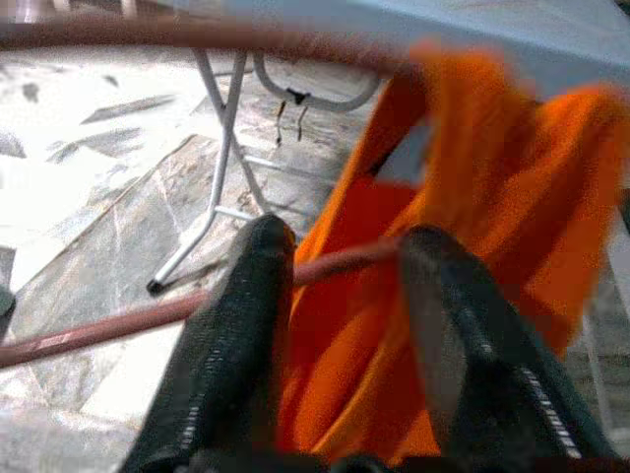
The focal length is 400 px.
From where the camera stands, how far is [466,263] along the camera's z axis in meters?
0.07

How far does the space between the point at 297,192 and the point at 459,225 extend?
3.728 ft

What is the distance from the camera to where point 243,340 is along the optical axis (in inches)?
2.28

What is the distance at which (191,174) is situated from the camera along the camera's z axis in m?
1.21

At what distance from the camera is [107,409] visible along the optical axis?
770mm

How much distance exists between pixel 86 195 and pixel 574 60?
1.15 metres

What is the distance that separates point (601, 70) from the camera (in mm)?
312

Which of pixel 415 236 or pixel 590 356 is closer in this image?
pixel 415 236

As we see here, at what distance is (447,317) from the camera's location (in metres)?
0.07

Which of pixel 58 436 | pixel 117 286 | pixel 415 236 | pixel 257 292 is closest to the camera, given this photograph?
pixel 257 292

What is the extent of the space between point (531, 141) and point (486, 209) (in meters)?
0.02

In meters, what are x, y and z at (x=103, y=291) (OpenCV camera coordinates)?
(-0.490, 0.135, 0.922)

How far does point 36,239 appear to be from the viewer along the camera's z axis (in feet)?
3.24

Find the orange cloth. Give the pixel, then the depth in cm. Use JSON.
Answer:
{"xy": [492, 197], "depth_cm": 10.0}

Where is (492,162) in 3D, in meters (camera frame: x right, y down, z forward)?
(0.044, -0.017, 0.097)

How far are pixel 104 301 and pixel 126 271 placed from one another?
86 mm

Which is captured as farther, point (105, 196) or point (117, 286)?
point (105, 196)

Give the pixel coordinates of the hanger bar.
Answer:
(340,261)

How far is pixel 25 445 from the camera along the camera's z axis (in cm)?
71.9
